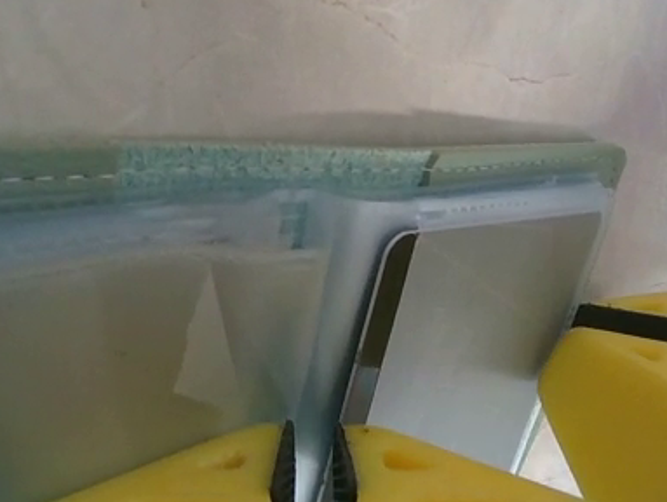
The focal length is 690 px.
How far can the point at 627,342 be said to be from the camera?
0.12m

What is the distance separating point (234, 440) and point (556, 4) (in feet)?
0.26

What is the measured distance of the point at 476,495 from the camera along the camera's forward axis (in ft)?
0.24

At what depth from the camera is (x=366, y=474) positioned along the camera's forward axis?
0.07m

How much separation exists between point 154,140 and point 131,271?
1.4 cm

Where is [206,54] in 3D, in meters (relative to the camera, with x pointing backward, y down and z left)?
(-0.070, -0.020, 0.013)

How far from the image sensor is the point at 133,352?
7.0 centimetres

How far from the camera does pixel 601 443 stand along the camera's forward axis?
0.11 metres

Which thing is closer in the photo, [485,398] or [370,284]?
[370,284]

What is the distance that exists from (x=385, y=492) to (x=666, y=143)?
0.371ft

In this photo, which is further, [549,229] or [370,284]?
[549,229]

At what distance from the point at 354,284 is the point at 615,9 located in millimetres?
70

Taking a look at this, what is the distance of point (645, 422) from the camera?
0.11m

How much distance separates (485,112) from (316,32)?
0.121 feet

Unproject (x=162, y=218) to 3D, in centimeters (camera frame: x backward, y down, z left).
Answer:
(-7.2, -0.3, 1.8)

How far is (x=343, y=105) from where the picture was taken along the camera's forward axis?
85 mm

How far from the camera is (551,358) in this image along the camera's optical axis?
0.415 ft

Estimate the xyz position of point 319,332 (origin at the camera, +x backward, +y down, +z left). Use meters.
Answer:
(-0.088, 0.010, 0.002)

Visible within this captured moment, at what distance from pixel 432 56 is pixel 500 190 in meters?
0.03

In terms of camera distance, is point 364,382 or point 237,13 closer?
point 237,13

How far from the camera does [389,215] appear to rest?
0.09 m

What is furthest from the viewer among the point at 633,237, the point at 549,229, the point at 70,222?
the point at 633,237

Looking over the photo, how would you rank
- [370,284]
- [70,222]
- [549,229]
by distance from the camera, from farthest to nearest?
[549,229]
[370,284]
[70,222]
